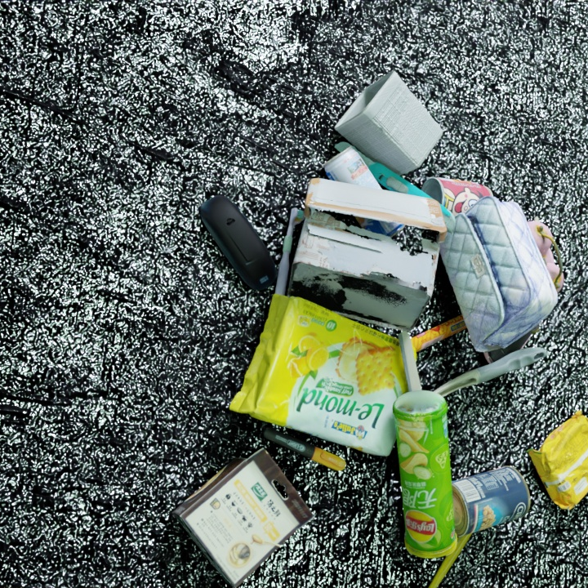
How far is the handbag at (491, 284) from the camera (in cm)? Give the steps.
Edges: (474, 203), (521, 337)
Physical size across the line of sight ~ 19.6 cm
Apparent size = sqrt((521 - 474)**2 + (337 - 203)**2) = 142 px
Focal length ~ 750 px
Distance from the camera = focal length * physical size / apparent size = 750 * 19.6 / 142 = 103.5 cm
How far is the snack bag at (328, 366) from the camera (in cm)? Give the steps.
Edges: (258, 343), (404, 391)
Physical size across the line of sight ~ 20.0 cm
Apparent size = sqrt((404 - 258)**2 + (391 - 343)**2) = 154 px
Distance from the camera = focal length * physical size / apparent size = 750 * 20.0 / 154 = 97.4 cm
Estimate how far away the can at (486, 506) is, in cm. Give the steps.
Edges: (454, 510), (527, 488)
Physical size across the line of sight ~ 10.9 cm
Apparent size = sqrt((527 - 454)**2 + (510 - 488)**2) = 76 px
Distance from the camera = focal length * physical size / apparent size = 750 * 10.9 / 76 = 107.6 cm
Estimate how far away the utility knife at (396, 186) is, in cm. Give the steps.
Edges: (335, 146), (451, 219)
Physical size across the line of sight ~ 19.3 cm
Apparent size = sqrt((451 - 335)**2 + (219 - 146)**2) = 137 px
Distance from the camera = focal length * physical size / apparent size = 750 * 19.3 / 137 = 105.7 cm
